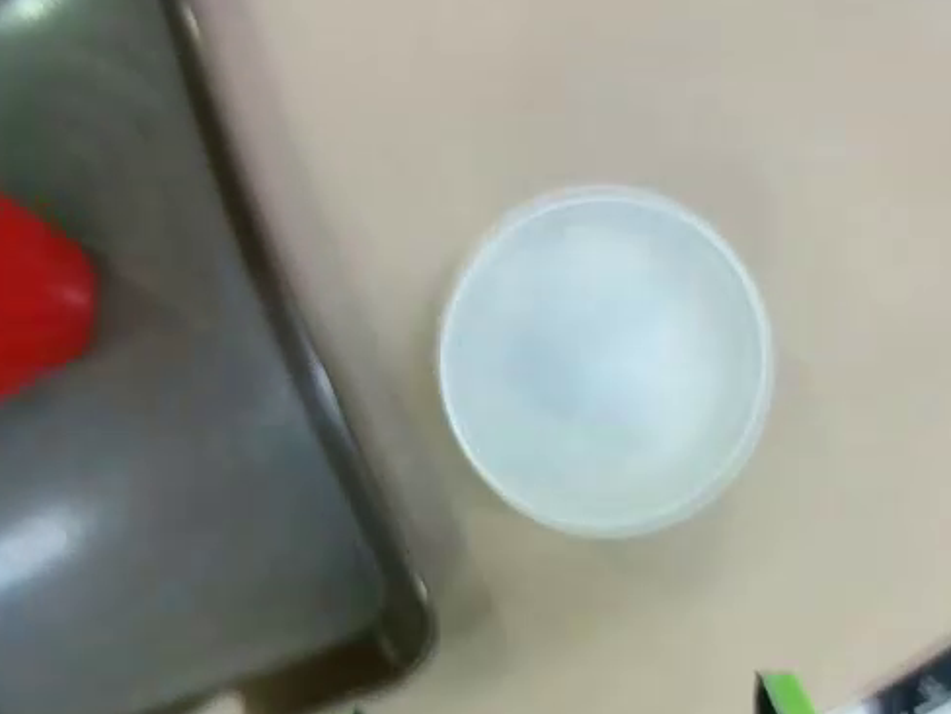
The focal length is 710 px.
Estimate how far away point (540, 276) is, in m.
0.251
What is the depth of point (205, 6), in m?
0.226
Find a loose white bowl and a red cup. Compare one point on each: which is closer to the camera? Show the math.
Loose white bowl: pixel (603, 357), depth ≈ 25.6 cm
Red cup: pixel (28, 305), depth ≈ 18.6 cm
Depths: 18.6 < 25.6
Closer: red cup
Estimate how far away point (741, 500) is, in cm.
29.5
